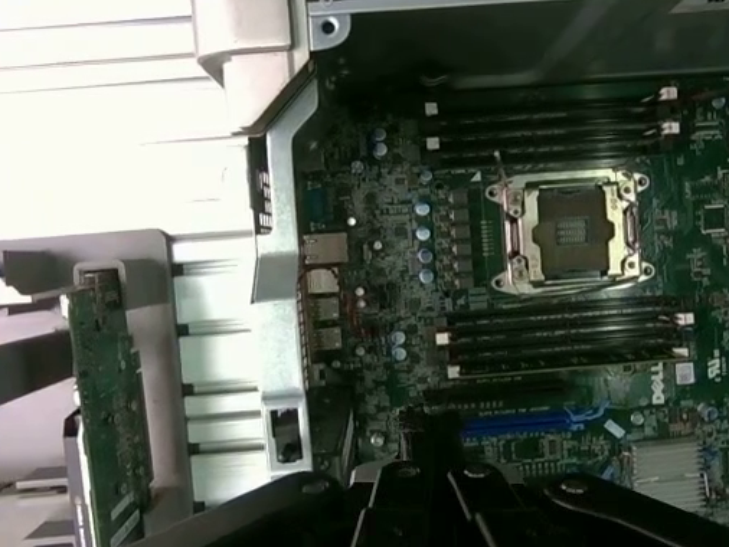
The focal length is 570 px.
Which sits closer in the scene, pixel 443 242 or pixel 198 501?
pixel 443 242

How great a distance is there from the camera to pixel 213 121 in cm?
36.9

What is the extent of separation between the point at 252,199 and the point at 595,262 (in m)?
0.224

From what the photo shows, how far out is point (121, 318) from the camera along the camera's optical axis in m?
0.337

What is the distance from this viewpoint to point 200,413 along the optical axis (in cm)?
37.9

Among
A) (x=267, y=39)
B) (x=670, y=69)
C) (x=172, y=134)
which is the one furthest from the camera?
(x=172, y=134)

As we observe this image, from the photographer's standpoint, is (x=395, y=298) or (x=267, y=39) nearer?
(x=267, y=39)

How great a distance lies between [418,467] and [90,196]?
0.335 m

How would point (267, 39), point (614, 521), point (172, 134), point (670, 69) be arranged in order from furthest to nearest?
point (172, 134) > point (670, 69) > point (267, 39) > point (614, 521)

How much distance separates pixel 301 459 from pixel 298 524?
0.116 meters

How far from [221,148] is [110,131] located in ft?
0.241

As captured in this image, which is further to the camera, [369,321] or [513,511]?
[369,321]

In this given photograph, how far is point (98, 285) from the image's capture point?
317 mm

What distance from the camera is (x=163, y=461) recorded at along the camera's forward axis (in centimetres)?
37.8

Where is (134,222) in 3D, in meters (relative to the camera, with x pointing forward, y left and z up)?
(0.376, 0.149, 0.033)

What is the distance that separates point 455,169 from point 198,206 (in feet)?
0.547

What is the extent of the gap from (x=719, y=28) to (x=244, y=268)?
0.297 m

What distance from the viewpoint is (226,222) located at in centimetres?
37.1

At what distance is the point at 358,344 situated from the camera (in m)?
0.352

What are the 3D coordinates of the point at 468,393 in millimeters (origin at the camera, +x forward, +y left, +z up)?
(349, -65, -74)

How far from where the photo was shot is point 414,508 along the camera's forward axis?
0.305 feet

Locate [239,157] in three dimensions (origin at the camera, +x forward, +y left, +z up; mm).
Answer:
(218, 47, 44)

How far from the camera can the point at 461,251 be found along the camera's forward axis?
1.121 ft
